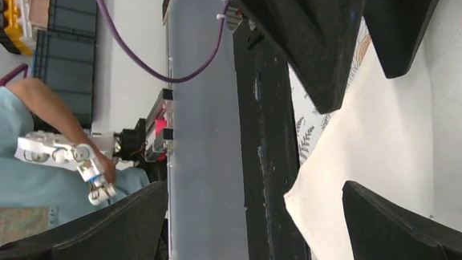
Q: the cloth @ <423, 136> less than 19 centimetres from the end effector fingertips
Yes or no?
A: Yes
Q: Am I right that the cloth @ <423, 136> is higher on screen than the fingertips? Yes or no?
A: Yes
